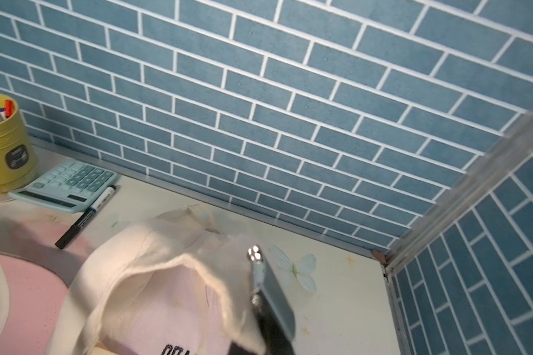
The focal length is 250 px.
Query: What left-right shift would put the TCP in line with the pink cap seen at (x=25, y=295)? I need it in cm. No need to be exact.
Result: 33 to the left
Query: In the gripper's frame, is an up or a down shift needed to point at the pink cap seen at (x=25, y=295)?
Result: down
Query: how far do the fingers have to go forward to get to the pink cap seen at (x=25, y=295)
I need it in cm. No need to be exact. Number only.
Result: 17
